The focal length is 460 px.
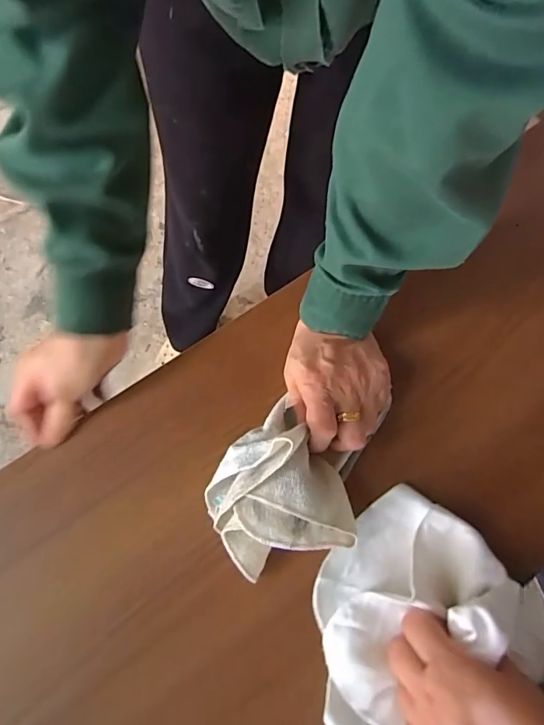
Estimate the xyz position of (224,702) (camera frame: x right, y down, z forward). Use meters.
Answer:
(-0.033, 0.232, 0.312)

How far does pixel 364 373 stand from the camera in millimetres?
360

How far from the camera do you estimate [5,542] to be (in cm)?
36.1

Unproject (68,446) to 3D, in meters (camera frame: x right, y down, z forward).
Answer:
(-0.169, 0.070, 0.378)

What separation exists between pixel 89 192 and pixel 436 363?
31.1cm

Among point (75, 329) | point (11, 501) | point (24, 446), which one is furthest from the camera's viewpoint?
point (24, 446)

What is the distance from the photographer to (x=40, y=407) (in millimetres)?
373

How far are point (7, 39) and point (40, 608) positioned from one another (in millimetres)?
382

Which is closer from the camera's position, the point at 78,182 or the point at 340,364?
the point at 78,182

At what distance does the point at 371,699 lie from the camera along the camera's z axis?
31.0 centimetres

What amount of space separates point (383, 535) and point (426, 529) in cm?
3.2

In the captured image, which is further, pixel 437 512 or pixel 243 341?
pixel 243 341

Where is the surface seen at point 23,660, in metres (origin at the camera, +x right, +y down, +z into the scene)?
(-0.181, 0.218, 0.333)

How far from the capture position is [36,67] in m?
0.267

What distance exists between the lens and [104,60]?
0.273m

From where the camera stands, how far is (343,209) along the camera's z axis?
0.279 meters

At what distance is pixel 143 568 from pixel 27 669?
103mm

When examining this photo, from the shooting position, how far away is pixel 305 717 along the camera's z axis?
30.8cm

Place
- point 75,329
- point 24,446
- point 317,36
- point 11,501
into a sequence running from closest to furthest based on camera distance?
point 317,36 → point 75,329 → point 11,501 → point 24,446

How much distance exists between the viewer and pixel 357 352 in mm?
369

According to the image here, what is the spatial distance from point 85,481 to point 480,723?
0.308 meters

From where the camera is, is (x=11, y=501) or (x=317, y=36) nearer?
(x=317, y=36)

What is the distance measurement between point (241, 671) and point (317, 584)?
77 mm
